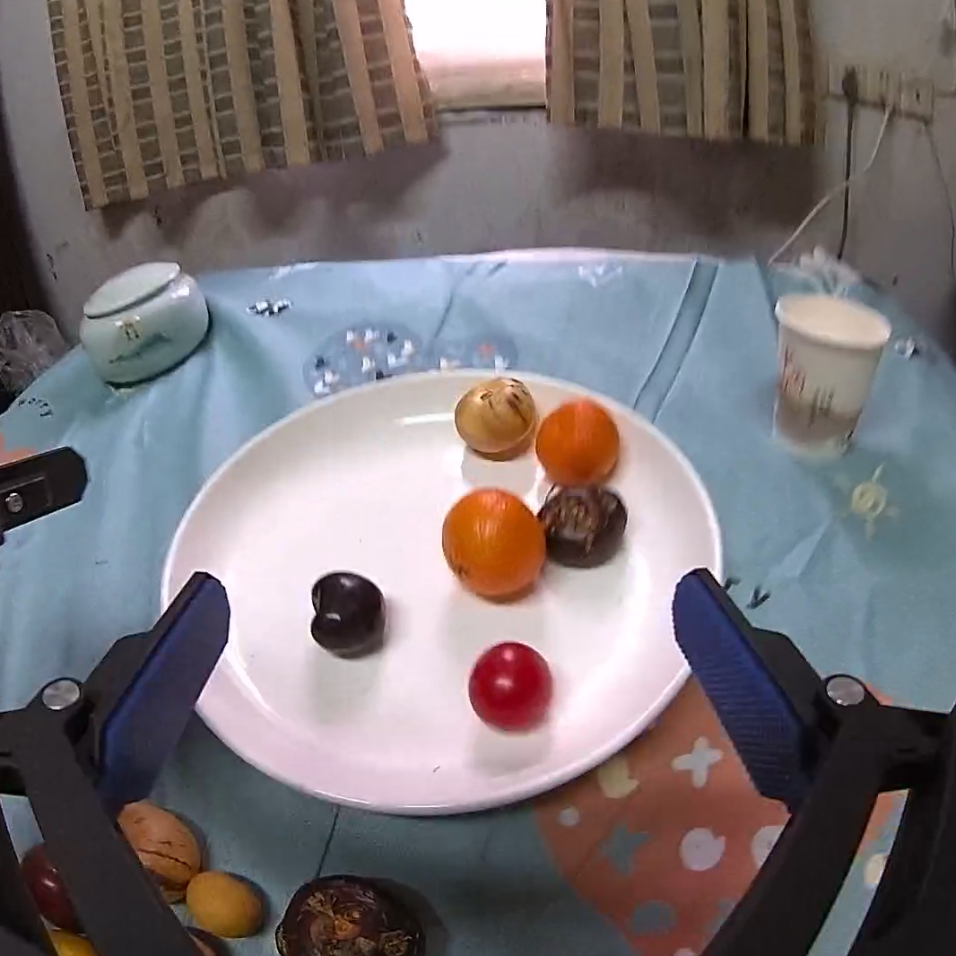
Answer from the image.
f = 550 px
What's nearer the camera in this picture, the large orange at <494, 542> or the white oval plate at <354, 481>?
the large orange

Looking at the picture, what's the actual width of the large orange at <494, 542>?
0.041 m

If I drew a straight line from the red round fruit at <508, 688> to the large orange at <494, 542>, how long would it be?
0.062 m

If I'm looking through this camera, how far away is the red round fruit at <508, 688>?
0.175 m

